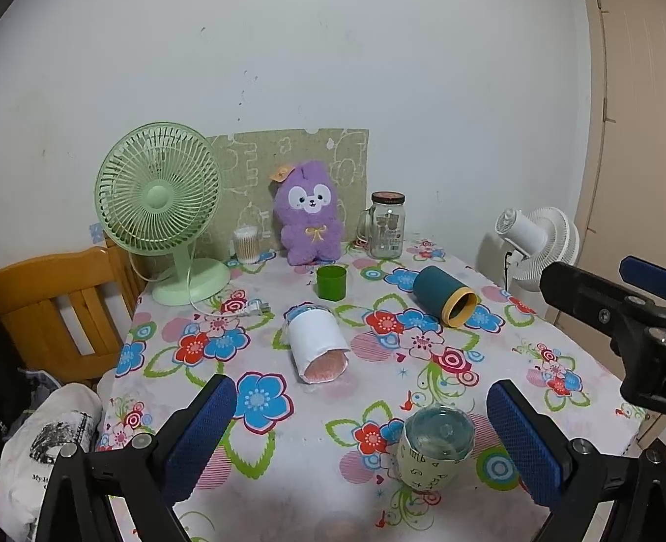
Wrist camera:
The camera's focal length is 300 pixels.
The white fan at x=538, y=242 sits 75.7 cm from the camera.
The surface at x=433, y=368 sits 36.4 cm from the camera.
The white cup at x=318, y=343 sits 33.2 cm from the camera.
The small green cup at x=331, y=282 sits 50.2 cm from the camera.
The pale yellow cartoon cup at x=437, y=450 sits 19.6 cm from the camera.
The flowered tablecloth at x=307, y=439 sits 28.1 cm from the camera.
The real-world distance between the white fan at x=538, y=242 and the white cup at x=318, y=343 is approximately 78.4 cm.
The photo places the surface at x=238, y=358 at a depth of 39.5 cm.
